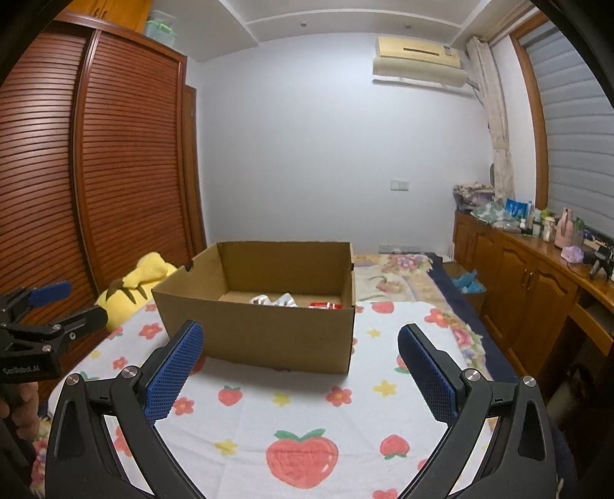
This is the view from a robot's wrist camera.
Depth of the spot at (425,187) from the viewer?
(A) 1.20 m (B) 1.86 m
(B) 1.86 m
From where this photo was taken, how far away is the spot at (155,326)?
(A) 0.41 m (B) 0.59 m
(A) 0.41 m
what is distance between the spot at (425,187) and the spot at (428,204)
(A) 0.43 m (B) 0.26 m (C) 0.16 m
(C) 0.16 m
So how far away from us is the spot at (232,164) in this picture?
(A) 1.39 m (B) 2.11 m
(B) 2.11 m
